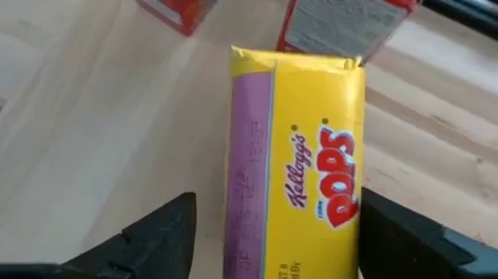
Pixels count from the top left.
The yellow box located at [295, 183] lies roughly 2.4 cm from the fingertips.
